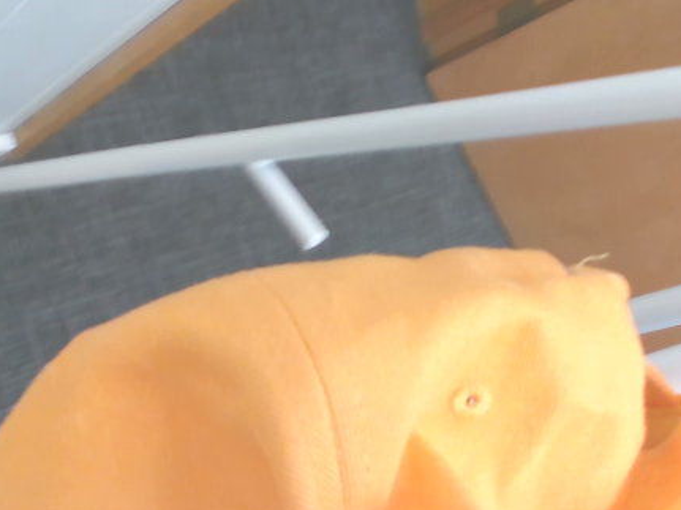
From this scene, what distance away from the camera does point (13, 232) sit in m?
1.351

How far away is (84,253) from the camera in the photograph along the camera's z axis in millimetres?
1412

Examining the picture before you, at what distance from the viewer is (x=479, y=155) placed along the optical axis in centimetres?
186.7

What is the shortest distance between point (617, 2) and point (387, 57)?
16.69 inches

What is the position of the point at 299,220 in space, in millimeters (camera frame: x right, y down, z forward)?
(-22, -18, 502)

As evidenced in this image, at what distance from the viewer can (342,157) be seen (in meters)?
1.673

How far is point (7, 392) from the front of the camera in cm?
130.7

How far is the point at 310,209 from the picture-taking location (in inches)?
63.56

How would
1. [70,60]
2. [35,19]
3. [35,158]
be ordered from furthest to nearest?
1. [35,158]
2. [70,60]
3. [35,19]

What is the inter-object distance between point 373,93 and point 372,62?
5.9cm

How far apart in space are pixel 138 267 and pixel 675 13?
0.921 meters

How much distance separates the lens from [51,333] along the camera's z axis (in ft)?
4.466

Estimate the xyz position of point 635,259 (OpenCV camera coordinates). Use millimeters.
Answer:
(540, 9, 1752)

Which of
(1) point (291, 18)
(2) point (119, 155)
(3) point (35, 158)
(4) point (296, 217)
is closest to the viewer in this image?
(4) point (296, 217)

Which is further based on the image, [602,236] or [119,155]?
[602,236]

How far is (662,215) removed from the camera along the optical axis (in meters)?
1.686

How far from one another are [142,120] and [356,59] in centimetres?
45.7

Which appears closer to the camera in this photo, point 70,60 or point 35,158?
point 70,60

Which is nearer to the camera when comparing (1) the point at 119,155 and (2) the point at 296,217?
(2) the point at 296,217

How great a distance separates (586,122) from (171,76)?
1.186 metres

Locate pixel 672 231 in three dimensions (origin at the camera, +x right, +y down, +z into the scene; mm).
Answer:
(583, -41, 1686)

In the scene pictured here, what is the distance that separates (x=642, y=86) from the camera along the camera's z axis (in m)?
0.360

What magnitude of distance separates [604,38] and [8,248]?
99.4 centimetres
